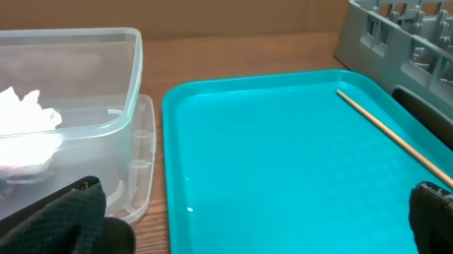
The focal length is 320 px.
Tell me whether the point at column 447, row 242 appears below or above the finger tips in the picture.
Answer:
The point at column 447, row 242 appears below the finger tips in the picture.
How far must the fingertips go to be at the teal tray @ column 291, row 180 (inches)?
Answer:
Roughly 9.3 inches.
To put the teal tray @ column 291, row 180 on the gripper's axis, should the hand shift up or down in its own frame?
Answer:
In the end effector's frame, pointing straight at the teal tray @ column 291, row 180 requires the gripper to move down.
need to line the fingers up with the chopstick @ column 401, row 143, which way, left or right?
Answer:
My answer: right.
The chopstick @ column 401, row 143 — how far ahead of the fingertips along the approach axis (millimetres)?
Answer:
Around 235 millimetres forward.
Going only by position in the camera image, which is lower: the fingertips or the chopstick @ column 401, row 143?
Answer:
In the camera image, the fingertips appear lower than the chopstick @ column 401, row 143.
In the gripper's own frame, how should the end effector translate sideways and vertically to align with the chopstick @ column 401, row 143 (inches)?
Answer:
Move the gripper 6.6 inches right and 6.2 inches down.
